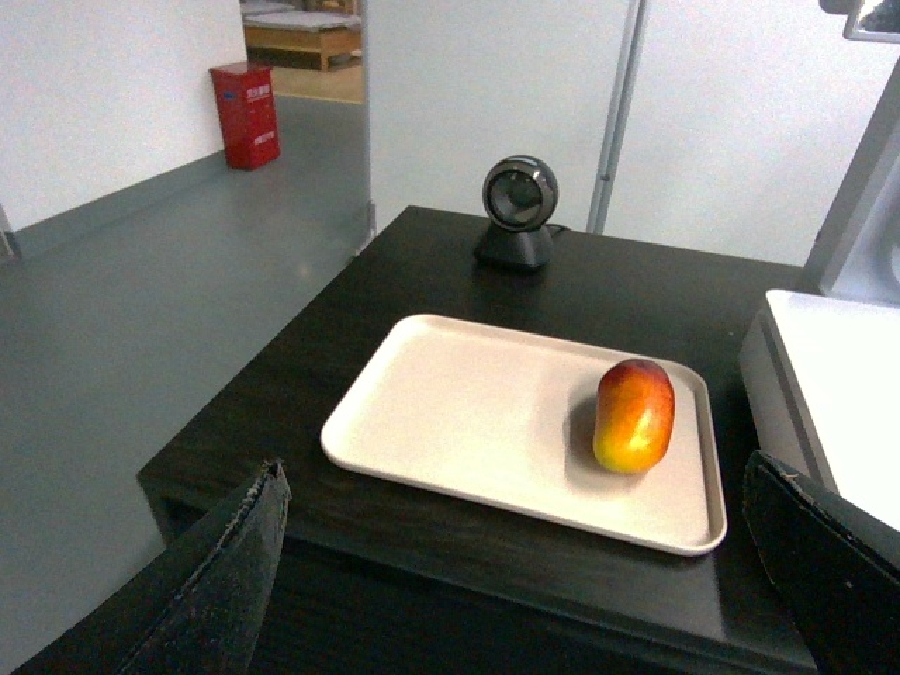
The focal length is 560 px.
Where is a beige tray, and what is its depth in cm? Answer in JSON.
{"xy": [464, 408], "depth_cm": 49.0}
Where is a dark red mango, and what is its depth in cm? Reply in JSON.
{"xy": [633, 414], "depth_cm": 41.7}
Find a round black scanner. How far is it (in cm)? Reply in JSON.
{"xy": [516, 211], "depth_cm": 68.7}
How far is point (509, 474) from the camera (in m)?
0.43
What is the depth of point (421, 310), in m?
0.62
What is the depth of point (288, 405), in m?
0.48
